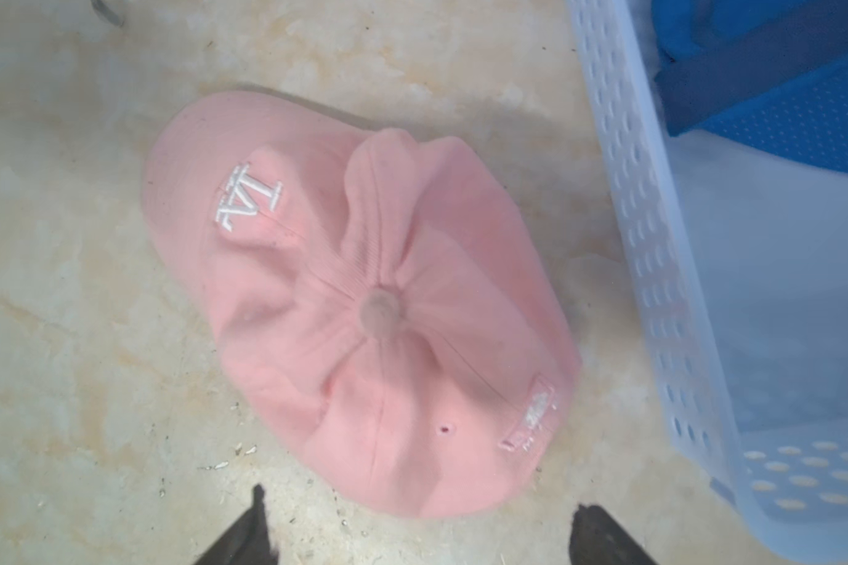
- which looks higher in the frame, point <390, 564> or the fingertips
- In the frame, the fingertips appear higher than point <390, 564>.
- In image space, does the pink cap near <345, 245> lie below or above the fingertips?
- In the picture, the pink cap near <345, 245> is above the fingertips.
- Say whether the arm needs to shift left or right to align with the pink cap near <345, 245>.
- Left, as far as I can tell.
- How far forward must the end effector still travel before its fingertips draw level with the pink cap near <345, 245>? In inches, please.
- Around 3.3 in forward.
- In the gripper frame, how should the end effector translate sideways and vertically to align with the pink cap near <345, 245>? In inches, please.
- It's 1.3 in left and 1.1 in up in the gripper's frame.
